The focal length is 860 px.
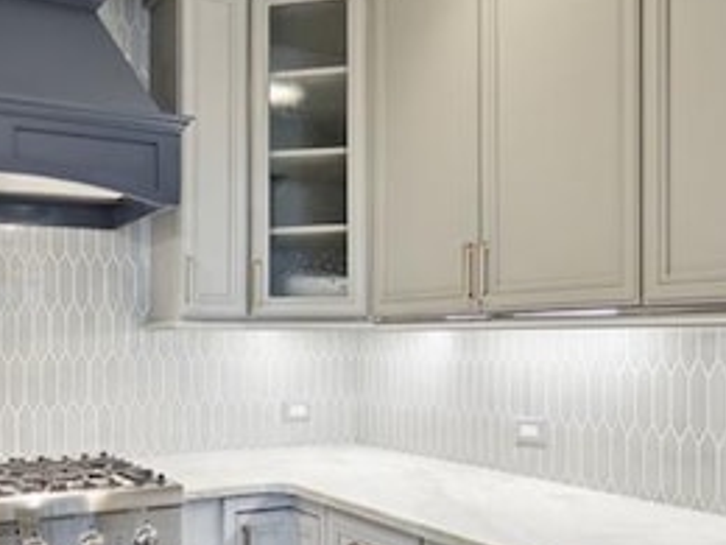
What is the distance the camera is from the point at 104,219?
9.46 feet

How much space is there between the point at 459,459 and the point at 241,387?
86 centimetres

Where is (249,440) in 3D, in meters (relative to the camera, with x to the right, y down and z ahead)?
(-0.43, 0.63, 3.14)

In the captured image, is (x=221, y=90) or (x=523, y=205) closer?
(x=523, y=205)

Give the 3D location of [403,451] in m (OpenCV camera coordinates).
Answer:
(0.14, 0.65, 3.08)

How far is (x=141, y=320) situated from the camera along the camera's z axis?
2965 millimetres

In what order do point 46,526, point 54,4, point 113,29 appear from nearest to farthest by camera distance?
1. point 46,526
2. point 54,4
3. point 113,29

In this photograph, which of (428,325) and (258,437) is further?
(258,437)

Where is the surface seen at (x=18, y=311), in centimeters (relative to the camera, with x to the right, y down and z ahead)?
(-114, 13, 275)

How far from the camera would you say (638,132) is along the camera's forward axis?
6.27 ft

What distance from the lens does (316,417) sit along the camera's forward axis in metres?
3.28

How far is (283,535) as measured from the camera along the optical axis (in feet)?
8.12

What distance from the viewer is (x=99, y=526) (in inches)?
86.0

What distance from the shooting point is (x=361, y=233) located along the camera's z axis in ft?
9.10

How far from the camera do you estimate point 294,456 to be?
2.99 metres

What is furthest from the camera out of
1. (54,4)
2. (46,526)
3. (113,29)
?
(113,29)

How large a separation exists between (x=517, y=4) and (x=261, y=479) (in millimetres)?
1490

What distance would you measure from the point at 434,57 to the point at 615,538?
143 cm

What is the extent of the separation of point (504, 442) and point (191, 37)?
163 cm

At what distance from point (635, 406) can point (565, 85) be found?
2.77ft

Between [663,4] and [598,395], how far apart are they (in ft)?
3.37

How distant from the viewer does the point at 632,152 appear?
192 cm
